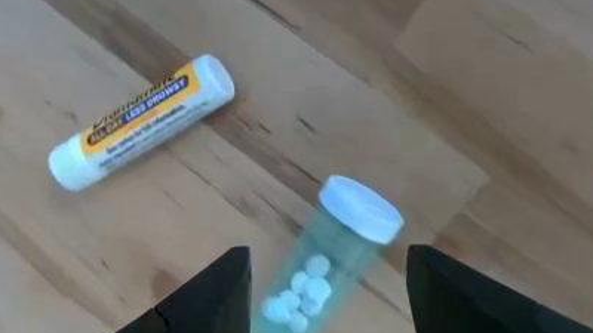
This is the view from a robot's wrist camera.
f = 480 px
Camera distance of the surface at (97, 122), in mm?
roughly 170 mm
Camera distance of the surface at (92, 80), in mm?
roughly 181 mm
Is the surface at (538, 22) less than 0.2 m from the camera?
yes
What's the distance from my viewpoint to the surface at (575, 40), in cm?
roughly 14.1 cm
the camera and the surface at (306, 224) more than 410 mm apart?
no
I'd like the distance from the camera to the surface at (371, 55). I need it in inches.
roughly 6.1 in
